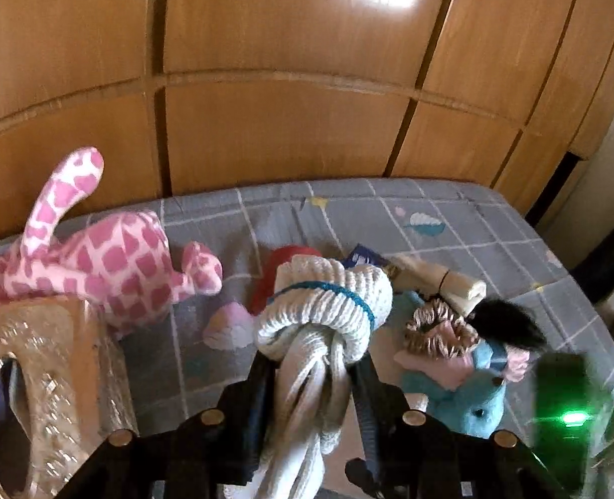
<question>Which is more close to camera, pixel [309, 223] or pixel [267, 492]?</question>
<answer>Pixel [267, 492] is in front.</answer>
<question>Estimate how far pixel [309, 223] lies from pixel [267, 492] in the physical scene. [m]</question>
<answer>~0.336 metres</answer>
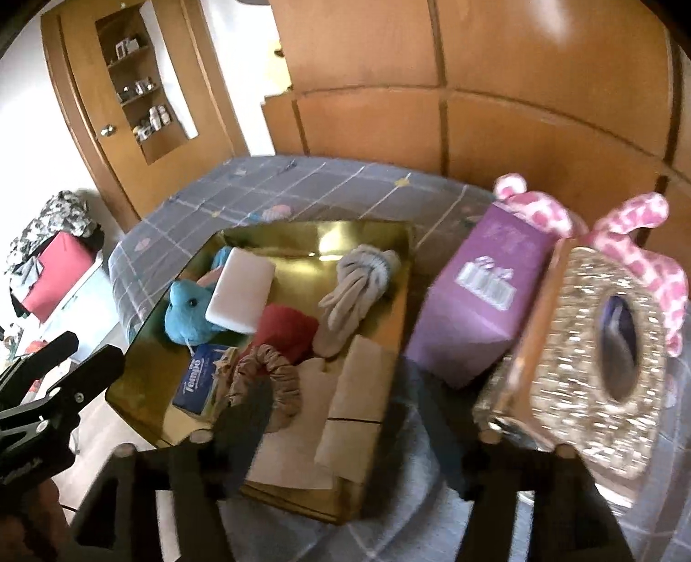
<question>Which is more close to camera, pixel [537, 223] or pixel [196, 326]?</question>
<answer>Pixel [537, 223] is in front.</answer>
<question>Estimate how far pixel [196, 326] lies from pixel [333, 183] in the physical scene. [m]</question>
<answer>~0.363 metres</answer>
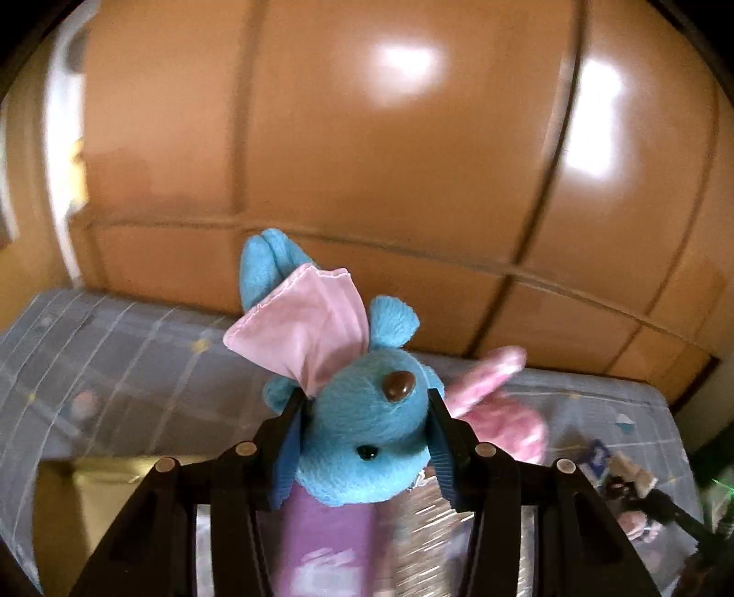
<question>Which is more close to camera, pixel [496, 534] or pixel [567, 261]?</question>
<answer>Pixel [496, 534] is in front.</answer>
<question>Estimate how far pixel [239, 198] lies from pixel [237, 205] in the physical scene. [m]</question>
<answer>~0.011 metres</answer>
